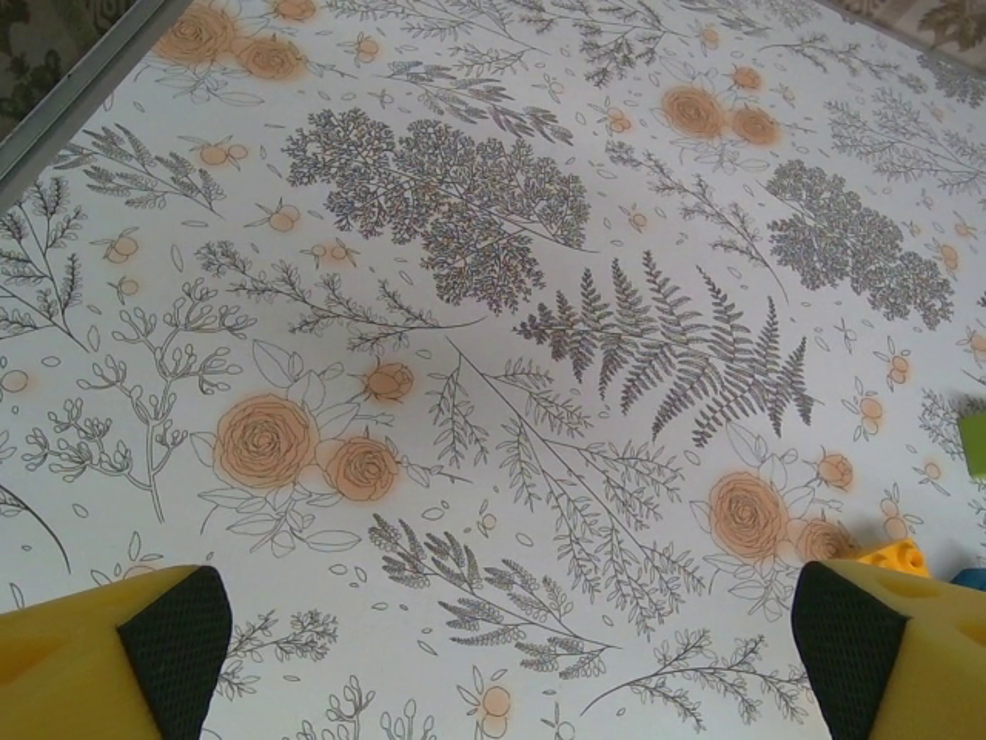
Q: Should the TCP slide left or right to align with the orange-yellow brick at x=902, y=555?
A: Going by the photo, right.
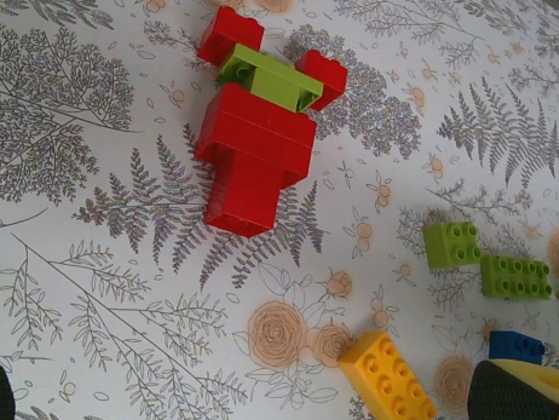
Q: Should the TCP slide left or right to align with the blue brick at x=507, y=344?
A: Going by the photo, right.
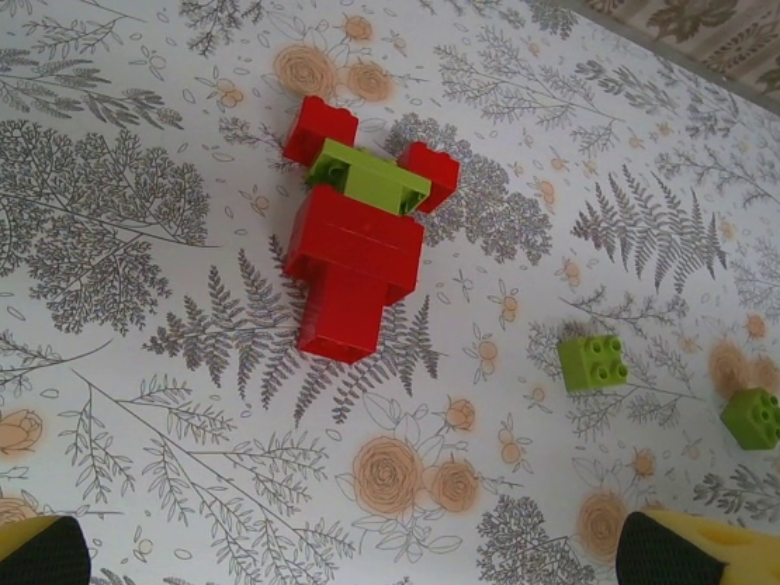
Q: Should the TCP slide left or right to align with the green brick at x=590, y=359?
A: Going by the photo, right.
